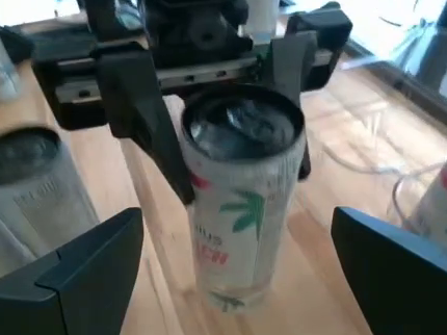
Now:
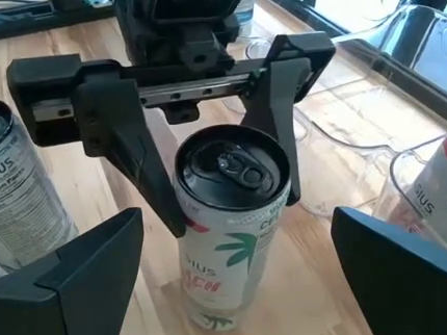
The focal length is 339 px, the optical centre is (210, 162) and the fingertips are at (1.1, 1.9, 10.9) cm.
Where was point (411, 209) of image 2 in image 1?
[412, 231]
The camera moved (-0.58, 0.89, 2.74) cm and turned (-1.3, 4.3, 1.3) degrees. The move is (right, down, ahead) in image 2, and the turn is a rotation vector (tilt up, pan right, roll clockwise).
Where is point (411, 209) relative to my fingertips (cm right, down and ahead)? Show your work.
In image 1: (412, 231)
Lens distortion: small
With the camera's turn undone = (412, 231) rotated by (1.3, -4.3, -1.3) degrees = (380, 216)
Parallax in x = 380 - 411 = -31 px
Pixels from centre = 380 - 210 = 170 px
Depth = (focal length * move right - pixels from centre * move ahead) / parallax = (339 * (-0.58) - 170 * 2.74) / (-31) = (-196.62 - 465.8) / (-31) = -662.42 / (-31) = 21.4 cm
Right of the camera = (x - centre x) * depth / focal length = (411 - 210) * 21.4 / 339 = 12.7 cm
Down from the camera = (y - centre y) * depth / focal length = (209 - 162) * 21.4 / 339 = 3.0 cm
From the fingertips = (right, down, depth) - fingertips = (12.7, 3.0, 21.4) - (1.1, 1.9, 10.9) = (11.6, 1.1, 10.5) cm
Would closing now pinch that exact spot? no
